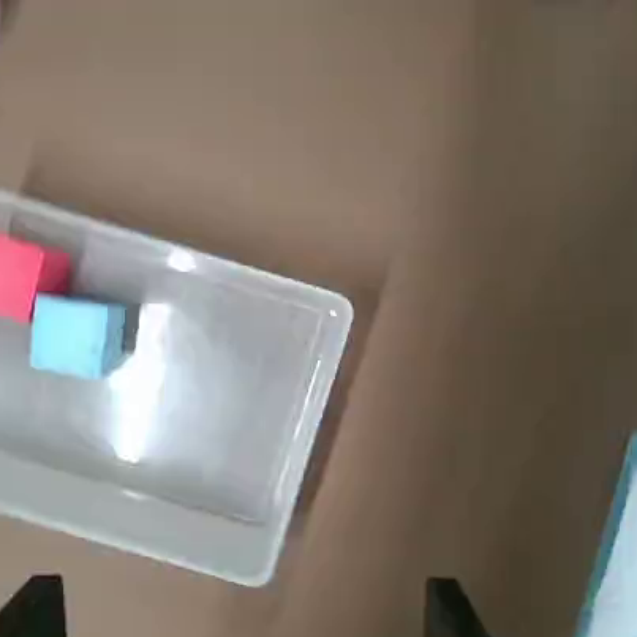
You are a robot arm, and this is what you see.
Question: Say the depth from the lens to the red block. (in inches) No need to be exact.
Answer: 19 inches

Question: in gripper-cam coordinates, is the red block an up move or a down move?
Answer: up

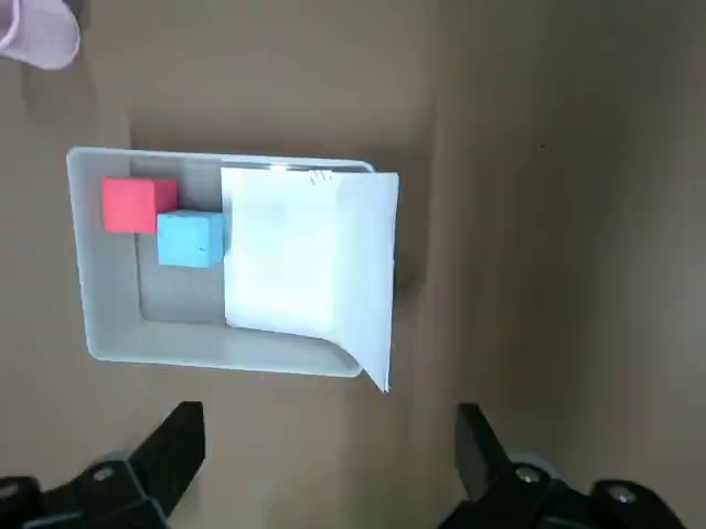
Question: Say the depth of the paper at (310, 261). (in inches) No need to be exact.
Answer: 22 inches

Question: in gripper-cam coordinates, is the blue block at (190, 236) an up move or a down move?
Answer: up

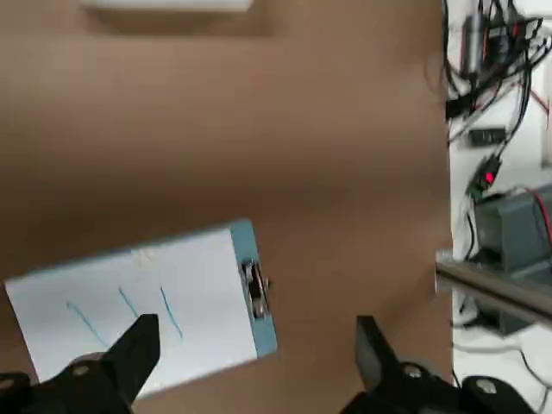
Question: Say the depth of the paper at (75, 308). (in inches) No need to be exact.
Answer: 18 inches

